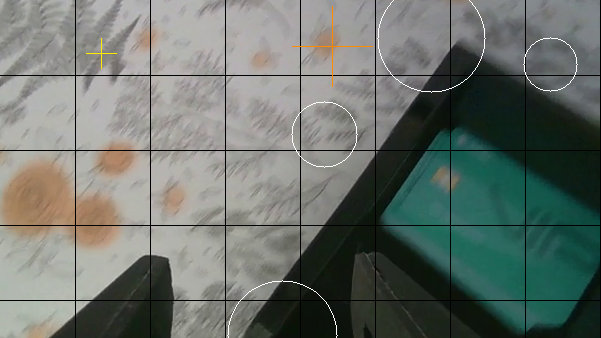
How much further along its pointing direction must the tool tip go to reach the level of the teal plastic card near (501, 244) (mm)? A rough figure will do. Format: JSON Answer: {"estimate_mm": 100}
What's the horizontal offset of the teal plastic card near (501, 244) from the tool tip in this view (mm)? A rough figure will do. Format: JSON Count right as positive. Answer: {"right_mm": 111}
